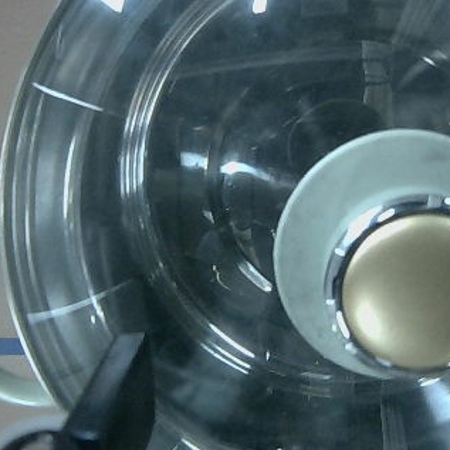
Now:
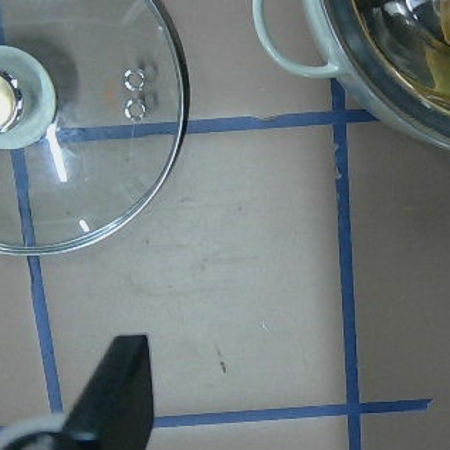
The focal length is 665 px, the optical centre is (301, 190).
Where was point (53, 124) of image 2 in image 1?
out of view
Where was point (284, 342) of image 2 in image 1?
out of view
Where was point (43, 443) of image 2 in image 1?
on the gripper
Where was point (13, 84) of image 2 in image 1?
out of view
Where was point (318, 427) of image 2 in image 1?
out of view
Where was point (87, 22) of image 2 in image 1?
out of view
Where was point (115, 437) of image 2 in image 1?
on the gripper
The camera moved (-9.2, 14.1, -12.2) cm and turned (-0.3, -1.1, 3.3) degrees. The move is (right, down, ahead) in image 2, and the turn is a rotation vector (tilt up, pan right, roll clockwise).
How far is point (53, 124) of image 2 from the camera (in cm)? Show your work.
Same point in image 1: out of view, so can't triangulate
Depth by eye ≈ 48.4 cm
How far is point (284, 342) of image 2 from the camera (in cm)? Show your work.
Same point in image 1: out of view, so can't triangulate
Depth by eye ≈ 52.0 cm
